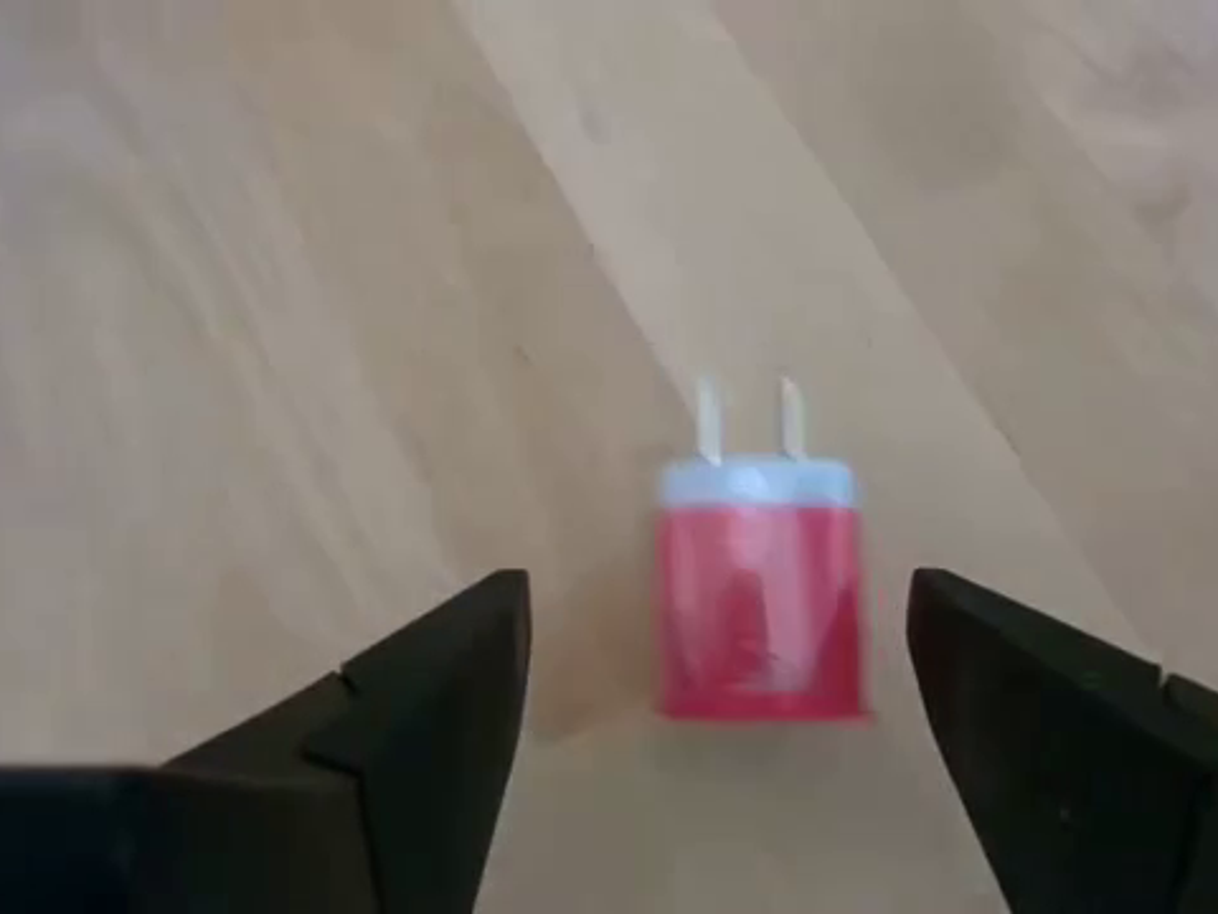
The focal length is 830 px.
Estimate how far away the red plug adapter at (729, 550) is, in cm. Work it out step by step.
True size: about 2.7 cm
Edges: (657, 553), (855, 546)
Size in pixels = sqrt((855 - 657)^2 + (553 - 546)^2) = 198 px
Distance from the camera = focal length * true size / size in pixels = 830 * 2.7 / 198 = 11.3 cm
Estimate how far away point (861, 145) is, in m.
0.160
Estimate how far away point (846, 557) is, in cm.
11.1
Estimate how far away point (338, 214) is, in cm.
15.8
